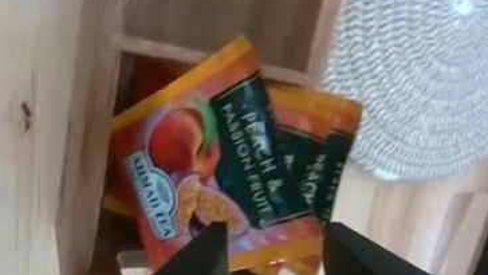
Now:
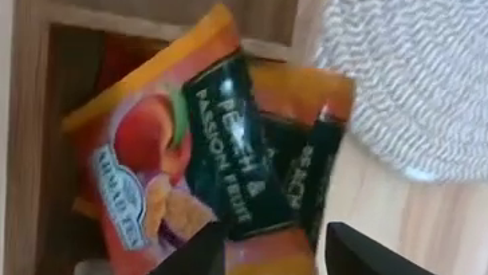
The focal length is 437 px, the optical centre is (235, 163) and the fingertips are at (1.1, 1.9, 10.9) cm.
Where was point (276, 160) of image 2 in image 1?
[294, 164]
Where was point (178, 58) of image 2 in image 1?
[204, 77]
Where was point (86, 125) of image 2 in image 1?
[121, 132]
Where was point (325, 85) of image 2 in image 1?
[336, 106]
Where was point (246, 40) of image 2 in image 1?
[268, 67]
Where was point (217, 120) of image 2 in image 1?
[243, 129]
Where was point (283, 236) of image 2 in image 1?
[299, 223]
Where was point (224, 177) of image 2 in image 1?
[248, 176]
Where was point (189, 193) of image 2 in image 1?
[218, 190]
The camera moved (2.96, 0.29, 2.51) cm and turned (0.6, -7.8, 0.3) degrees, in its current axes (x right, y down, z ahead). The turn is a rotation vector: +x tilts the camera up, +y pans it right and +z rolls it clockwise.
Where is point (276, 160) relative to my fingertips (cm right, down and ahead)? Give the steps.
In image 1: (294, 164)
Lens distortion: small
With the camera's turn undone = (294, 164) rotated by (-0.6, 7.8, -0.3) degrees = (356, 168)
Parallax in x = 356 − 276 = 80 px
Pixels from centre = 356 − 235 = 121 px
Depth = (focal length × move right − pixels from centre × move ahead) / parallax = (437 × 2.96 − 121 × 2.51) / 80 = (1293.52 − 303.71) / 80 = 989.81 / 80 = 12.4 cm
Right of the camera = (x − centre x) × depth / focal length = (276 − 235) × 12.4 / 437 = 1.2 cm
Down from the camera = (y − centre y) × depth / focal length = (160 − 163) × 12.4 / 437 = -0.1 cm
Offset = (right, down, depth) − fingertips = (1.2, -0.1, 12.4) − (1.1, 1.9, 10.9) = (0.1, -2.0, 1.5) cm
Between the fingers? no
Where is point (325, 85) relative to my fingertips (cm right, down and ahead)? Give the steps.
In image 1: (336, 106)
Lens distortion: small
With the camera's turn undone = (336, 106) rotated by (-0.6, 7.8, -0.3) degrees = (401, 108)
Parallax in x = 401 − 325 = 76 px
Pixels from centre = 401 − 235 = 166 px
Depth = (focal length × move right − pixels from centre × move ahead) / parallax = (437 × 2.96 − 166 × 2.51) / 76 = (1293.52 − 416.66) / 76 = 876.86 / 76 = 11.5 cm
Right of the camera = (x − centre x) × depth / focal length = (325 − 235) × 11.5 / 437 = 2.4 cm
Down from the camera = (y − centre y) × depth / focal length = (85 − 163) × 11.5 / 437 = -2.1 cm
Offset = (right, down, depth) − fingertips = (2.4, -2.1, 11.5) − (1.1, 1.9, 10.9) = (1.3, -4.0, 0.6) cm
Between the fingers? no
